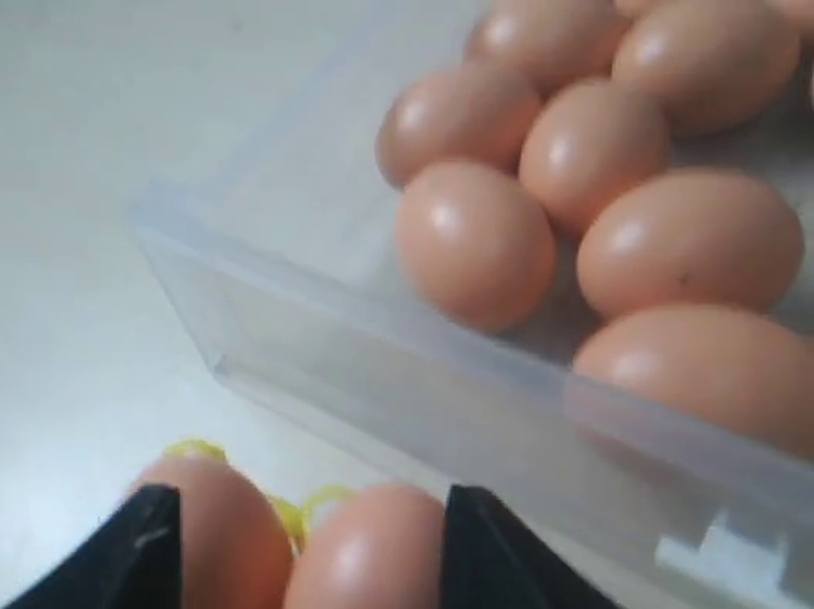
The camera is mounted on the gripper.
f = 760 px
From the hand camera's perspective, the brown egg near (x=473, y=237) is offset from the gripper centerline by 2.4cm up.
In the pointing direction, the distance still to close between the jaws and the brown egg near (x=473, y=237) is 10.7cm.
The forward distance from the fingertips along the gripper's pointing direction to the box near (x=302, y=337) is 10.0cm.
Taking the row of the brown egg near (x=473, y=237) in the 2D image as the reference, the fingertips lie below it.
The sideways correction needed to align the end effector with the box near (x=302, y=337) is 0.3cm to the left.
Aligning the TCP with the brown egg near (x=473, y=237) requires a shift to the right.
